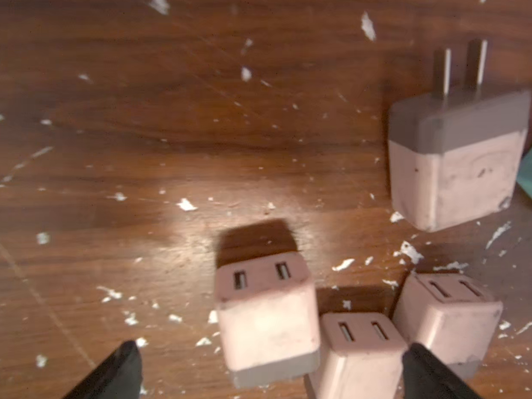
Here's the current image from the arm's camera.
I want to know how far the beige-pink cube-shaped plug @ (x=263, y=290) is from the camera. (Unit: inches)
4.5 in, roughly.
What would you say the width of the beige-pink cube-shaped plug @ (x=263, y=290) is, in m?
Just about 0.040 m.
